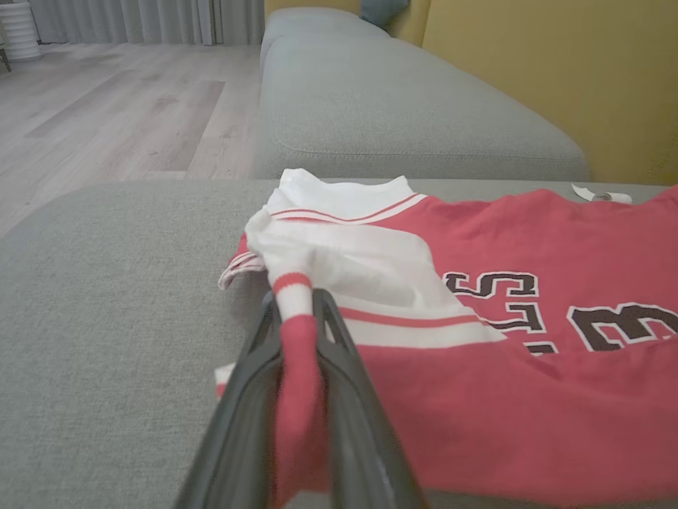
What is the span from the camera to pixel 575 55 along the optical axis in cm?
70.2

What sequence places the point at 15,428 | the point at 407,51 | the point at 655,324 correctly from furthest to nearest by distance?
1. the point at 407,51
2. the point at 655,324
3. the point at 15,428

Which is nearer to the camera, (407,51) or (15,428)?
(15,428)

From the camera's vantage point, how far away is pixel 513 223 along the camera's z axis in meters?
0.296

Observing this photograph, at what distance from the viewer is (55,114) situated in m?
1.458

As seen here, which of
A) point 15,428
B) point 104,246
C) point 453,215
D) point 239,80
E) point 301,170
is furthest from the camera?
point 239,80

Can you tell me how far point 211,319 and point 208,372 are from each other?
0.119 ft

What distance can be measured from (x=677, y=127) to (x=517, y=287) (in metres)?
0.531

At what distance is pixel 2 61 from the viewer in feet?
7.193

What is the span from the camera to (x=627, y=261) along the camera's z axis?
271 millimetres

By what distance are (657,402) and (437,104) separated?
1.900 feet

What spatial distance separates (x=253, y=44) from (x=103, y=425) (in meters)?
3.618

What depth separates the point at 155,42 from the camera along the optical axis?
298.3 centimetres

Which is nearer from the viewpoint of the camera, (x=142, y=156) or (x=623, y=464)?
(x=623, y=464)

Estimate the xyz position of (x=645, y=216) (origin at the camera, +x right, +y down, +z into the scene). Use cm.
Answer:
(27.1, -3.3, 33.1)

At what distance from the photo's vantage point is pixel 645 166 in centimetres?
59.2

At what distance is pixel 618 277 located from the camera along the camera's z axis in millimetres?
256

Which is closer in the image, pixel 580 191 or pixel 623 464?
pixel 623 464

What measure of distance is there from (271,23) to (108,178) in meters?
1.265

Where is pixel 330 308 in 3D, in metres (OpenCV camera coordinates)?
(-0.002, 0.015, 0.093)

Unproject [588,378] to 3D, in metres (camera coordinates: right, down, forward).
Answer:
(0.126, 0.063, 0.183)

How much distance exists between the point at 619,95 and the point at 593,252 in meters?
0.508

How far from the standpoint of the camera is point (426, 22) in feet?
4.470
